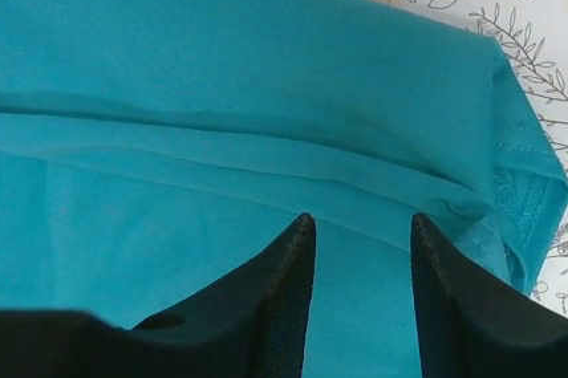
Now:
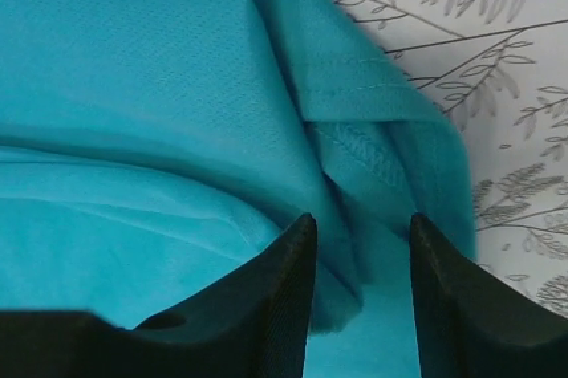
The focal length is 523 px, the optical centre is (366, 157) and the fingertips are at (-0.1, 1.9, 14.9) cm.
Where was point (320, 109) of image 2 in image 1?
[503, 157]
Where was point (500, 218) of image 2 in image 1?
out of view
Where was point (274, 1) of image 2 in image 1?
[500, 79]
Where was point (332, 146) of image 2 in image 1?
[497, 183]
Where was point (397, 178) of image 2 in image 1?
[524, 208]
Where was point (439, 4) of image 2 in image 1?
out of view
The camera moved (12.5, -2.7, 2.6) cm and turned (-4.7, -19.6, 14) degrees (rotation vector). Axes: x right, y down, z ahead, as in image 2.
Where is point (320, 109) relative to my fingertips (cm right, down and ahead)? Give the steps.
Same point in image 1: (503, 157)
Lens distortion: small
Without the rotation = (503, 157) rotated by (4.7, 19.6, -14) degrees = (711, 47)
Disparity in x = 711 − 320 = 391 px
Pixels from centre = 711 − 366 = 345 px
Depth = (focal length × move right − pixels from centre × move ahead) ÷ disparity = (523 × 12.5 − 345 × 2.6) ÷ 391 = (6537.5 − 897) ÷ 391 = 5640.5 ÷ 391 = 14.4 cm
Right of the camera = (x − centre x) × depth ÷ focal length = (320 − 366) × 14.4 ÷ 523 = -1.3 cm
Down from the camera = (y − centre y) × depth ÷ focal length = (109 − 157) × 14.4 ÷ 523 = -1.3 cm
Offset = (right, down, depth) − fingertips = (-1.3, -1.3, 14.4) − (-0.1, 1.9, 14.9) = (-1.2, -3.2, -0.5) cm
Would closing now pinch that exact spot? no
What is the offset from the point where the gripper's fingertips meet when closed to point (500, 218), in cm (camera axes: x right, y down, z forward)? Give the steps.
Same point in image 1: out of view, so can't triangulate
Depth ≈ 16.1 cm
Right of the camera = (x − centre x) × depth ÷ focal length = (500 − 366) × 16.1 ÷ 523 = 4.1 cm
Down from the camera = (y − centre y) × depth ÷ focal length = (218 − 157) × 16.1 ÷ 523 = 1.9 cm
Offset = (right, down, depth) − fingertips = (4.1, 1.9, 16.1) − (-0.1, 1.9, 14.9) = (4.2, 0.0, 1.2) cm
Would closing now pinch that exact spot? maybe
